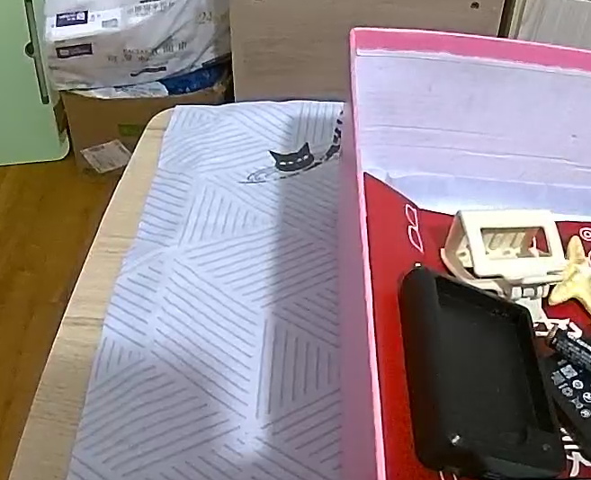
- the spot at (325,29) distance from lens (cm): 112.2
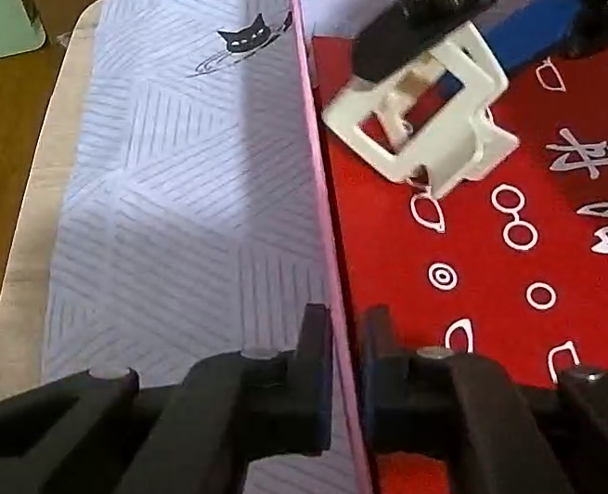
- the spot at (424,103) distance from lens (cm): 21.7
